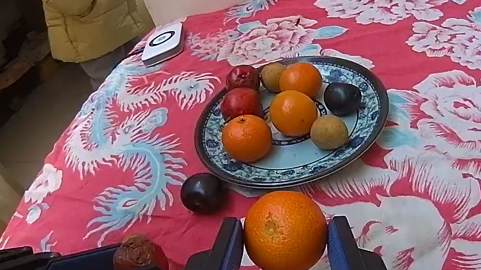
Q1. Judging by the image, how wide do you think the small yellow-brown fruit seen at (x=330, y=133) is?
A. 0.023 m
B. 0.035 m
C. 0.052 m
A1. A

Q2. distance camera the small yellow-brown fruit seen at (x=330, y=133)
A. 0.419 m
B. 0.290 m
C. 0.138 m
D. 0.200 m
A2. D

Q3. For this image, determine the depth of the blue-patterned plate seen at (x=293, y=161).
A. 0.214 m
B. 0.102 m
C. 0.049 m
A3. A

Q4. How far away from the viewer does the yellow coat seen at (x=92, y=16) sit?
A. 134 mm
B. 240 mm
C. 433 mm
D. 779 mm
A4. D

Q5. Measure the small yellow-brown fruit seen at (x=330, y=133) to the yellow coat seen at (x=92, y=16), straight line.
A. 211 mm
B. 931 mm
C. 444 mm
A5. B

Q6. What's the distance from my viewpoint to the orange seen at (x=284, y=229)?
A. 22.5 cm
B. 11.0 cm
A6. B

